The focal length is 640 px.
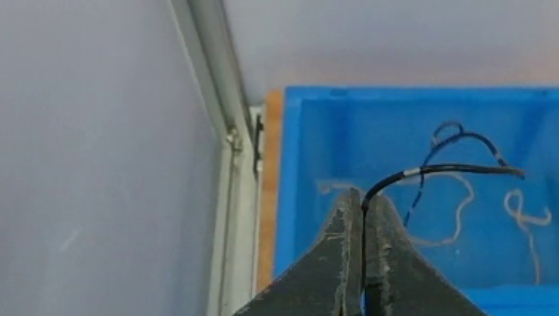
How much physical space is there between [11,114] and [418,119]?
0.908 feet

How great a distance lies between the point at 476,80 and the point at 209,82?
0.23 meters

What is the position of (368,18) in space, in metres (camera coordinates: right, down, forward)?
(0.069, -0.108, 0.487)

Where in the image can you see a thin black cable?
(460, 166)

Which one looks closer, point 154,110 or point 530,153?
point 154,110

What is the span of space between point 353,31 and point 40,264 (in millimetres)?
315

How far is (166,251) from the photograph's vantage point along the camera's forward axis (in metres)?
0.42

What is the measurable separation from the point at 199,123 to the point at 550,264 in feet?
0.96

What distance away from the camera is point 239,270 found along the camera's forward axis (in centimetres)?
54.3

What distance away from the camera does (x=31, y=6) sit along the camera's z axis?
257mm

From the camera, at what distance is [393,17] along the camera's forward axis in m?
0.48

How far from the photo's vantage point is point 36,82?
0.26m

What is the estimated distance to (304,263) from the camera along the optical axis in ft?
0.34

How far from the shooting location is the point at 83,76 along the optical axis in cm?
30.3

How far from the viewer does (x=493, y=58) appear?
20.38 inches

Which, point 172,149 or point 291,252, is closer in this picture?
point 291,252

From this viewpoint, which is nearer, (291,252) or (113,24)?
(113,24)

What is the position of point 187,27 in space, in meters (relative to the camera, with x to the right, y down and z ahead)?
(-0.063, -0.092, 0.461)
